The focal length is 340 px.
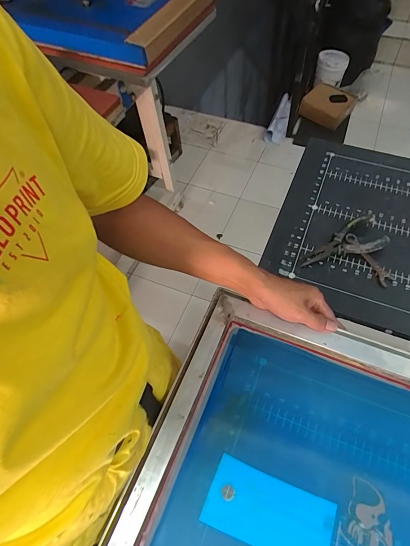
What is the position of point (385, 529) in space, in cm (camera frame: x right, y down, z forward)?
(20.3, 28.5, 37.6)

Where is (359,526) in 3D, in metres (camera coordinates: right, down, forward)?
(0.174, 0.283, 0.380)

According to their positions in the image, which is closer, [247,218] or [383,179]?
[383,179]

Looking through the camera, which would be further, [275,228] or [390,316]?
[275,228]

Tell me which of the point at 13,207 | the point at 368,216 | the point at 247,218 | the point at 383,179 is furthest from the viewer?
the point at 247,218

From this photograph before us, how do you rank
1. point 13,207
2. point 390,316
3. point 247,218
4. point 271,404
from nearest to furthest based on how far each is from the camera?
point 13,207, point 271,404, point 390,316, point 247,218

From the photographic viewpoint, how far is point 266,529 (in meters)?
0.39

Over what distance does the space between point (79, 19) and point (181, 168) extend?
4.021ft

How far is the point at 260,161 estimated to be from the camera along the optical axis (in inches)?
81.70

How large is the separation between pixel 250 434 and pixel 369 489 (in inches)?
5.87

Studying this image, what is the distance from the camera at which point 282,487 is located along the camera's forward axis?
40.7cm

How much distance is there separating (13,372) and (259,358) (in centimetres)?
33.9

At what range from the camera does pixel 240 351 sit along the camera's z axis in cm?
49.2

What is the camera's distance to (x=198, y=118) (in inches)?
96.55

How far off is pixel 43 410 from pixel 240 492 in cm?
28.9

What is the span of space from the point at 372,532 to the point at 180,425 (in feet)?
0.80

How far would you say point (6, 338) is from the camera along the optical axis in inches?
8.16

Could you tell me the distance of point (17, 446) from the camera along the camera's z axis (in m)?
0.21

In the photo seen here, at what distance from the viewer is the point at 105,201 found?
1.168 feet

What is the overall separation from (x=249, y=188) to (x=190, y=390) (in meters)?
1.69

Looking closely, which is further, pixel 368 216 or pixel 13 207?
pixel 368 216

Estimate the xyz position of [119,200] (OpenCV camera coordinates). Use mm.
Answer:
(-91, -80, 374)

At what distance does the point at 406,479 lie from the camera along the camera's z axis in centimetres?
39.4
